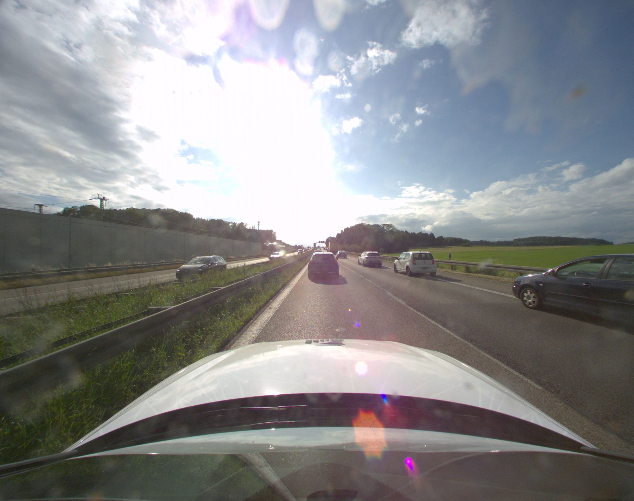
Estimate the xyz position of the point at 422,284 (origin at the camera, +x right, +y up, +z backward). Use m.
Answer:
(4.45, -1.54, -10.42)

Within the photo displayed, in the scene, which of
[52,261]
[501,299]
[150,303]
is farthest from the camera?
[52,261]

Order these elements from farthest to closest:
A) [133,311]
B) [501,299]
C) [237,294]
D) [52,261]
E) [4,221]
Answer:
[52,261] > [4,221] > [501,299] > [237,294] > [133,311]

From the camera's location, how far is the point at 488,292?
8.42m

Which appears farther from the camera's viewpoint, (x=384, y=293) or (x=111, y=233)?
(x=111, y=233)

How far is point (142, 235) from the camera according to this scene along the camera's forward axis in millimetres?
33414

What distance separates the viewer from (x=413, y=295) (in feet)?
26.0

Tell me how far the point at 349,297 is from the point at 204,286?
4.26 m

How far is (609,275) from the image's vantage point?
4.53 meters

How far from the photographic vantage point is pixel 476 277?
42.8 feet

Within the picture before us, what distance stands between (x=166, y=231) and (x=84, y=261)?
14.3 meters

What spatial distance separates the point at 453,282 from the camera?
11.2 meters

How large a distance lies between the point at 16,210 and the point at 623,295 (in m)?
34.4

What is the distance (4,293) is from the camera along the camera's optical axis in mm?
12320

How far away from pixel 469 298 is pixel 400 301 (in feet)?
7.53

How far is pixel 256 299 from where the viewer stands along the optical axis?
23.0 feet

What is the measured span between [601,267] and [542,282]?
44.7 inches

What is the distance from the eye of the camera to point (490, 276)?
12353 millimetres

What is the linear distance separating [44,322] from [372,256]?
20.6m

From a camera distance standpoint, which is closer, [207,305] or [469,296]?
[207,305]

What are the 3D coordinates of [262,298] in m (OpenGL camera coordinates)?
(-1.77, -1.47, -7.08)

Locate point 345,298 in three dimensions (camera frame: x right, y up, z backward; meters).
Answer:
(0.75, -1.56, -7.54)

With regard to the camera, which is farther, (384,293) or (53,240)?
(53,240)
